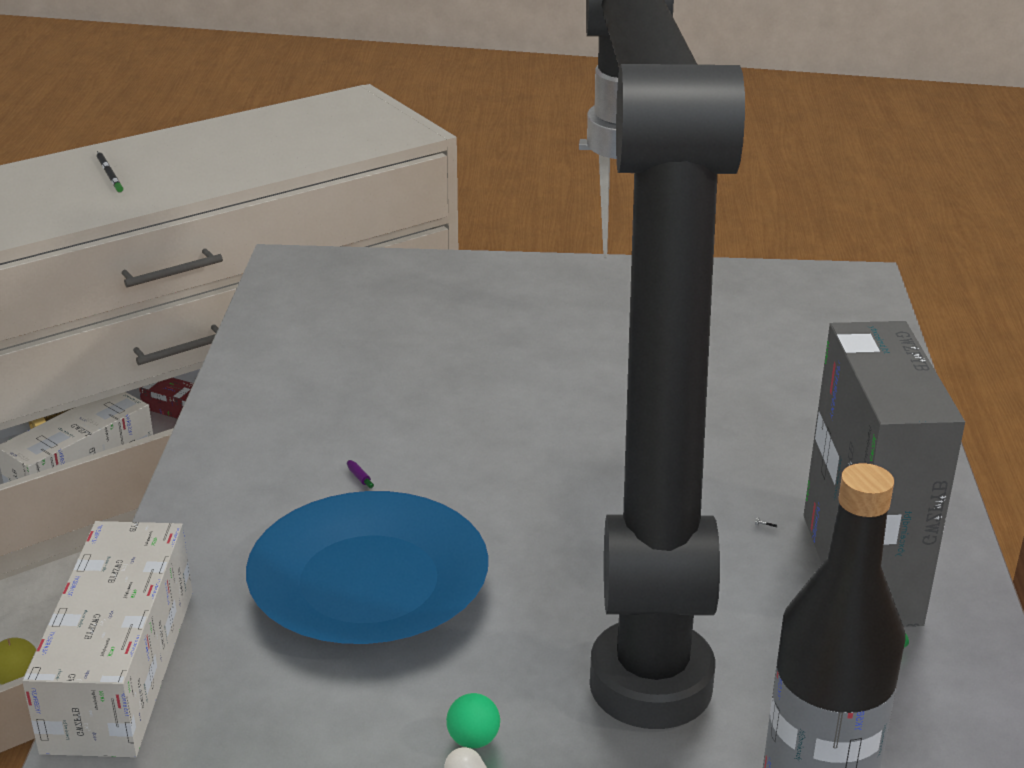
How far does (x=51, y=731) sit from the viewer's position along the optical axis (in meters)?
1.07

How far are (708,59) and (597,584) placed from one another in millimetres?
3082

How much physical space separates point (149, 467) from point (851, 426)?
3.465 ft

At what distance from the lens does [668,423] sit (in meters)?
1.02

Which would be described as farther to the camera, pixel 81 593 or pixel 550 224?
pixel 550 224

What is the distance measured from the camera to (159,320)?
1966 mm

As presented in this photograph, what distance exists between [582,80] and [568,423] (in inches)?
105.74

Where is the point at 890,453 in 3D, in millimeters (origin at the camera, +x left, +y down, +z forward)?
(-285, 52, 1112)

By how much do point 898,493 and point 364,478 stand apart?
0.49m

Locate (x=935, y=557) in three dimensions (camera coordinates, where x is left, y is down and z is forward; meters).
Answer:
(-0.335, 0.137, 1.169)

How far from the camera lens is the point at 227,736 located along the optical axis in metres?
1.10

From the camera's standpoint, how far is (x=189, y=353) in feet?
6.61

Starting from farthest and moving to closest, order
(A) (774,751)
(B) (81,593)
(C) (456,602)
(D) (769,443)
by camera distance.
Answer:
(D) (769,443)
(C) (456,602)
(B) (81,593)
(A) (774,751)

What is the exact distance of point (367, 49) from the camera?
420.3 centimetres

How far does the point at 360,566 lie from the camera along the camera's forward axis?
1.26m

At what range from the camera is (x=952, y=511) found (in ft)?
4.40

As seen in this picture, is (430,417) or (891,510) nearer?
(891,510)
